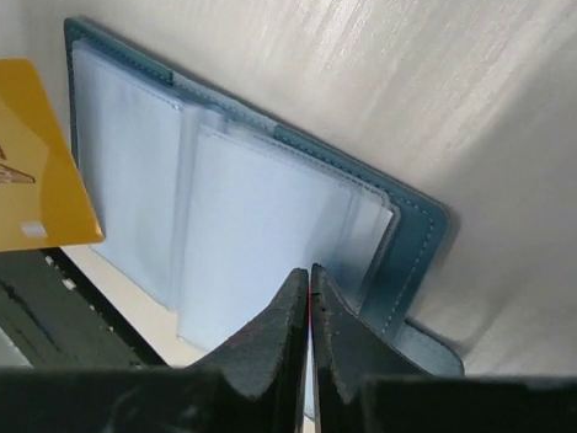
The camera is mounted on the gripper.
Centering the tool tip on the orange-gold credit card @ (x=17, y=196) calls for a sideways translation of 11.5 centimetres to the left.
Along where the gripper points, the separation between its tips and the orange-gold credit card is 4.5 centimetres.
